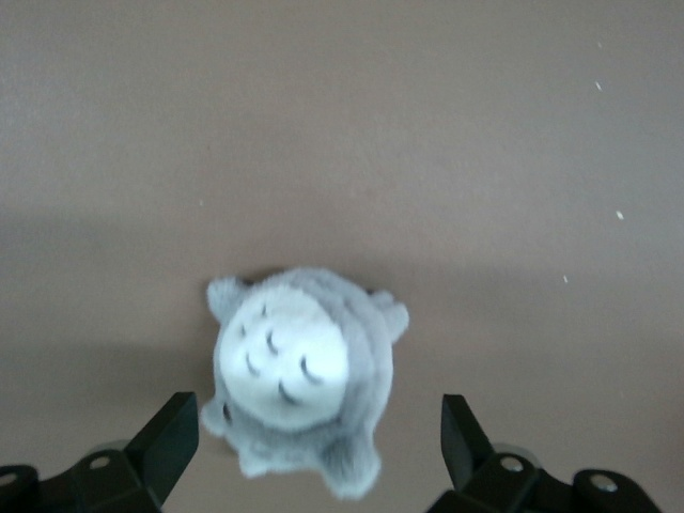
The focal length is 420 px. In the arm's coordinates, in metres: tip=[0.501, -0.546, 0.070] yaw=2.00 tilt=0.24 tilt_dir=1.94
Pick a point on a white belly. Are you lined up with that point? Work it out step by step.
White belly: at (300, 369)
Going straight down, the gripper lands at: (318, 414)
Error right in the picture ≈ -0.006 m
Error up in the picture ≈ 0.019 m
Picture right, in the arm's axes = (cos(yaw), sin(yaw)) = (cos(2.00), sin(2.00)) = (-0.416, 0.909)
Picture up, in the arm's axes = (-sin(yaw), cos(yaw)) = (-0.909, -0.416)
Move = error right * picture right + error up * picture up = -0.006 * (-0.416, 0.909) + 0.019 * (-0.909, -0.416) = (-0.015, -0.013) m
New position = tip + move = (0.501, -0.546) + (-0.015, -0.013) = (0.486, -0.559) m
Length of the move = sqrt((-0.015)^2 + (-0.013)^2) = 0.01985 m
Lined up (within 0.02 m)? 0.01985 < 0.02, so yes
